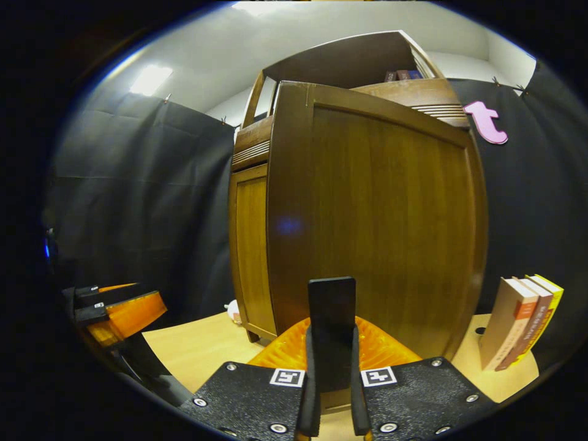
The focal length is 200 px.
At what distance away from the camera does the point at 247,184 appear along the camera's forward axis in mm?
493

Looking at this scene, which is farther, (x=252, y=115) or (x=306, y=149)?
(x=252, y=115)

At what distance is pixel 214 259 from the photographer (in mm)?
1286

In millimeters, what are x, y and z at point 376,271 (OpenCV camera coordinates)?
(84, 60, 182)

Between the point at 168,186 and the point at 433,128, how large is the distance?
1.39m

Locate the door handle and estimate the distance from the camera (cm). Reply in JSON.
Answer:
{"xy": [332, 318], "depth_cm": 11.3}

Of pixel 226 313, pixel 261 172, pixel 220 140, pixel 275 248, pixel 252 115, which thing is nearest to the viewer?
pixel 275 248

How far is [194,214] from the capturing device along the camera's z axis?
1.24 m

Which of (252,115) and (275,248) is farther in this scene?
(252,115)

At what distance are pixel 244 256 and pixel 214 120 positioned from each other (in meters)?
1.53

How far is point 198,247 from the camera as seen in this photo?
1219mm

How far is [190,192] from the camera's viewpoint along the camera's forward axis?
123.1 centimetres

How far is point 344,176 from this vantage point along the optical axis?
0.600 feet

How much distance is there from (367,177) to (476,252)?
211 millimetres

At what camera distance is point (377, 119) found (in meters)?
0.19

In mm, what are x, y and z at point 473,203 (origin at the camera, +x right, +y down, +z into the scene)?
(250, -30, 189)

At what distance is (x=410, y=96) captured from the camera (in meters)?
0.24

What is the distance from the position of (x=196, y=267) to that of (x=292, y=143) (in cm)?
128.0
